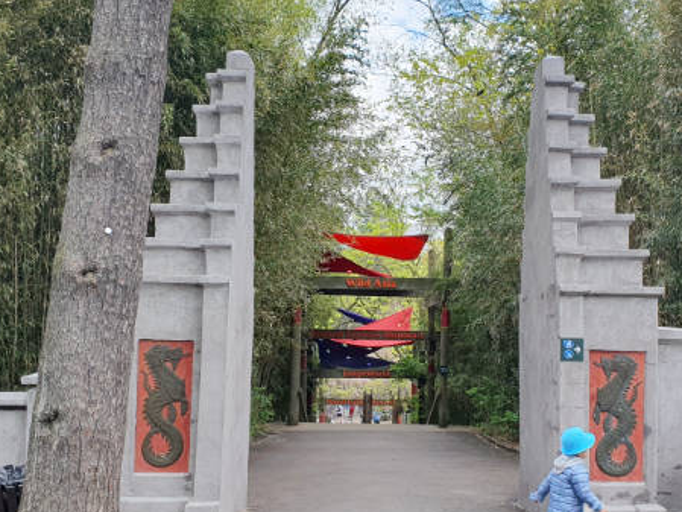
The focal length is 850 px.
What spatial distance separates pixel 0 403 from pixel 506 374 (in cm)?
1016

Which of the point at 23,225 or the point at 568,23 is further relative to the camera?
the point at 568,23

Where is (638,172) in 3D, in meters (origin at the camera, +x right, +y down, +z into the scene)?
(3.88, -1.09, 10.80)

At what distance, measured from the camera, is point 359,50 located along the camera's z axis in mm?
12462

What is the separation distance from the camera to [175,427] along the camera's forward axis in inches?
307

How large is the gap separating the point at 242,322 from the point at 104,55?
146 inches

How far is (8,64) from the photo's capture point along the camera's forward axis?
383 inches

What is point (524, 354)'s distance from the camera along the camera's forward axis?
9.18 meters

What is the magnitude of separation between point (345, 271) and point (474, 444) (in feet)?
17.7

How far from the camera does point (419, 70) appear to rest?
68.1 ft

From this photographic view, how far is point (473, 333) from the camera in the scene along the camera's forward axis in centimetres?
1713

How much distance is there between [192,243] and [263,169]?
399cm

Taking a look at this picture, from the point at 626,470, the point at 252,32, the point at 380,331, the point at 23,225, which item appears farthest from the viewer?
the point at 380,331

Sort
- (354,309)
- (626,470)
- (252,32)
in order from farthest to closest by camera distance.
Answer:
(354,309) > (252,32) > (626,470)

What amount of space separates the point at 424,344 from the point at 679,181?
11463 millimetres

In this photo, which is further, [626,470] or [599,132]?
[599,132]

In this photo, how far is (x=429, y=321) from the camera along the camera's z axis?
1913 centimetres

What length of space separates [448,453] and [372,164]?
6.26 m

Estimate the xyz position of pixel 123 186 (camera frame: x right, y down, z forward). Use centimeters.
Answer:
(-133, -43, 532)

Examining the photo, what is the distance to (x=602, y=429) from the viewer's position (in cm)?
759

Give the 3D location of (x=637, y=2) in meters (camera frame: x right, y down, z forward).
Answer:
(4.58, -3.92, 12.83)

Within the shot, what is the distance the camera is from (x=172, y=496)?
25.4 feet

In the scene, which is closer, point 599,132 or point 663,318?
point 663,318
